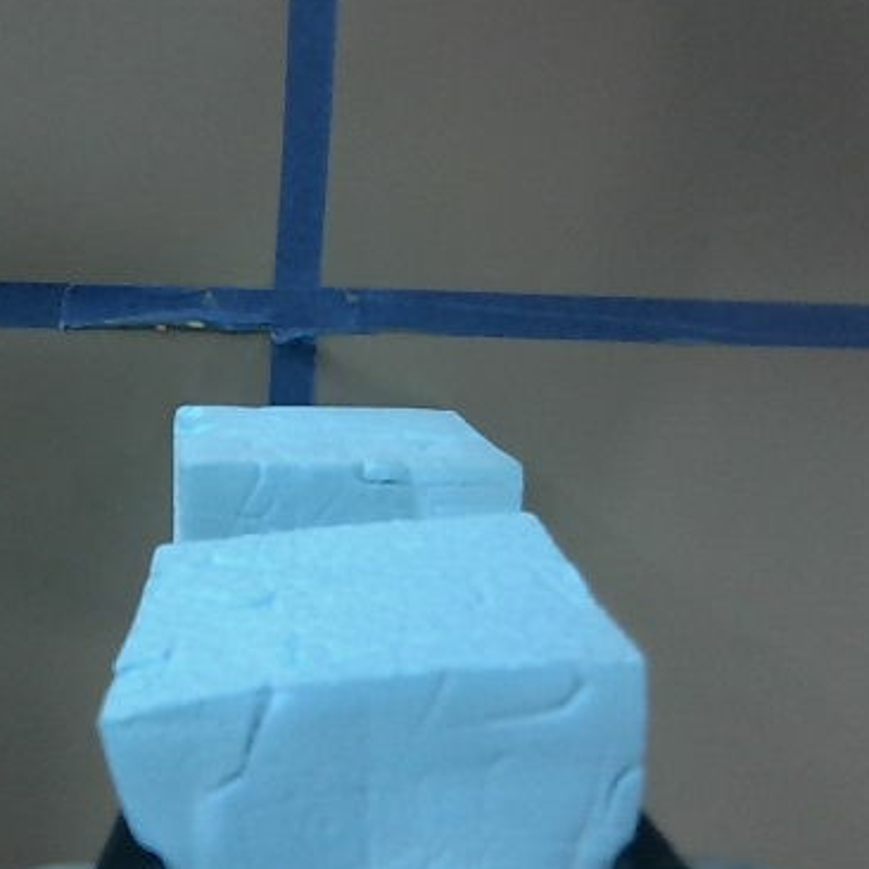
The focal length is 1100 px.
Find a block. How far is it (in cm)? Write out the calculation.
Location: (305, 466)
Endpoints: (174, 473), (521, 473)
Size in pixels = 521 - 174 = 347 px
Real size ≈ 6.3 cm
Depth = focal length × real size / size in pixels = 1100 × 6.3 / 347 = 20.0 cm
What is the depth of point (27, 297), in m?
0.235
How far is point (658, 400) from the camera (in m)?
0.248
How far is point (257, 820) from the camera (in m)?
0.120
